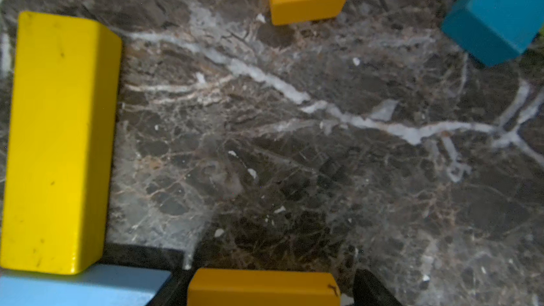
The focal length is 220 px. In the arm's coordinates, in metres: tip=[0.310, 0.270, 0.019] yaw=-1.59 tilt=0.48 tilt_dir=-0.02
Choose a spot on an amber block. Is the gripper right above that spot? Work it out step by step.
Amber block: pixel (263, 305)
Going straight down, the gripper lands at: (272, 279)
Offset right in the image: about -0.003 m
Offset up in the image: about -0.002 m
Image right, in the arm's axes = (cos(yaw), sin(yaw)) = (cos(-1.59), sin(-1.59)) = (-0.019, -1.000)
Image up, in the arm's axes = (-sin(yaw), cos(yaw)) = (1.000, -0.019)
Move = offset right * image right + offset up * image up = -0.003 * (-0.019, -1.000) + (-0.002) * (1.000, -0.019) = (-0.002, 0.003) m
Goal = tip + move = (0.310, 0.270) + (-0.002, 0.003) = (0.308, 0.273) m
Length of the move = sqrt((-0.002)^2 + 0.003^2) = 0.004 m
Lined up (within 0.02 m)? 0.004 < 0.02, so yes
